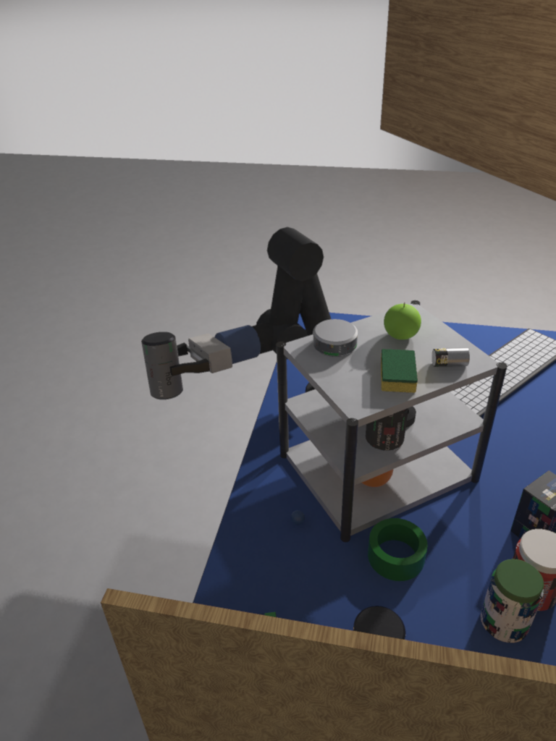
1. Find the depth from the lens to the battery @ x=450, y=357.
approximately 110.5 centimetres
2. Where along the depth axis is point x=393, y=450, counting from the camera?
approximately 115.9 centimetres
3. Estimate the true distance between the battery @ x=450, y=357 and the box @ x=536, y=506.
approximately 31.5 centimetres
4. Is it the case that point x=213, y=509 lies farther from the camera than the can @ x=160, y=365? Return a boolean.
true
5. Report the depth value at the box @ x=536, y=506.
approximately 111.4 centimetres
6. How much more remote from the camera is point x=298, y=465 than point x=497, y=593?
approximately 36.0 centimetres
